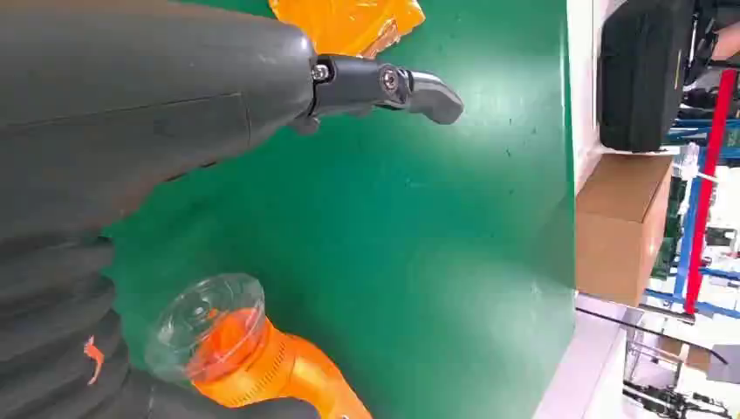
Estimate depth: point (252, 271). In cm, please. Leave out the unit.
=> 23.6
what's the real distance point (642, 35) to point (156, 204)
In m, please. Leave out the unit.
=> 0.766
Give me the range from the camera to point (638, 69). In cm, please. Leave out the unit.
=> 63.9
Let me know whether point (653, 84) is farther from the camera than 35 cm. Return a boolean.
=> true
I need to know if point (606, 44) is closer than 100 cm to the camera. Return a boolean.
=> true
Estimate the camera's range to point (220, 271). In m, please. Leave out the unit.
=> 0.220
